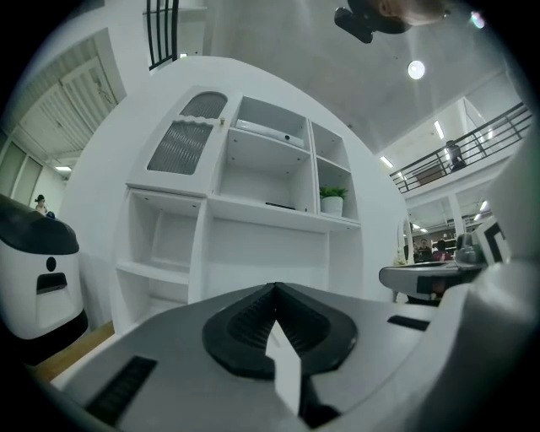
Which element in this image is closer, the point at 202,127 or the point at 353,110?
the point at 202,127

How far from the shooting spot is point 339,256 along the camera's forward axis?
2.152 ft

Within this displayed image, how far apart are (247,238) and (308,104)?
165.0 cm

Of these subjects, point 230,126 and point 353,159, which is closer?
point 230,126

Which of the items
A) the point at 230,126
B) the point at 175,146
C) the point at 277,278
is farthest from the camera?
the point at 277,278

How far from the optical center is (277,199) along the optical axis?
27.80 inches

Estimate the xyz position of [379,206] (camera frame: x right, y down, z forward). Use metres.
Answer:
(1.104, -0.126, 1.077)

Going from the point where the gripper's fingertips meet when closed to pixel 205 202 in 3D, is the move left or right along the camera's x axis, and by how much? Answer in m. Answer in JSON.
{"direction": "left", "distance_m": 0.207}

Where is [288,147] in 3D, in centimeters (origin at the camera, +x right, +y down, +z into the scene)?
(7.8, -32.1, 52.5)

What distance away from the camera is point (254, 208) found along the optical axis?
42.6 cm

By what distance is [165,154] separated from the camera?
12.98 inches

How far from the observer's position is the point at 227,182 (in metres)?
0.631

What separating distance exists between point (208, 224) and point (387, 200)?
183.0 cm

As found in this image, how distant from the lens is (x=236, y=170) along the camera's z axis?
0.663 metres

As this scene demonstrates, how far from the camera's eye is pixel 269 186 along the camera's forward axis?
0.711 metres

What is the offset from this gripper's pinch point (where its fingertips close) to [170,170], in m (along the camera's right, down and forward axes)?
(-0.327, -0.205, 0.217)

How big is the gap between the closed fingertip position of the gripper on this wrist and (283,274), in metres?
0.560

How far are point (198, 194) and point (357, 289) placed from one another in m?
0.773

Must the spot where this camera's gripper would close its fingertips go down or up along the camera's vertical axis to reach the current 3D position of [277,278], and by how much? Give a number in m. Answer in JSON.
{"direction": "down", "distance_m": 0.249}

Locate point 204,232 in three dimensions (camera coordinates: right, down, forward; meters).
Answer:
(-0.215, 0.045, 0.379)

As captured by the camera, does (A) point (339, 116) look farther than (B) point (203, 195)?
Yes

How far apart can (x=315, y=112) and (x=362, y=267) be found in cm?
156.9

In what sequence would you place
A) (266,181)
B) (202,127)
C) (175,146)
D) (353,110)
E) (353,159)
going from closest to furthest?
(175,146), (202,127), (266,181), (353,159), (353,110)

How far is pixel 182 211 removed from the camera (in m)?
0.453

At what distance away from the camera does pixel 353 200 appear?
607 mm

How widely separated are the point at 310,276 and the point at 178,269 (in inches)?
26.23

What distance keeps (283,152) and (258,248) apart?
1.566 feet
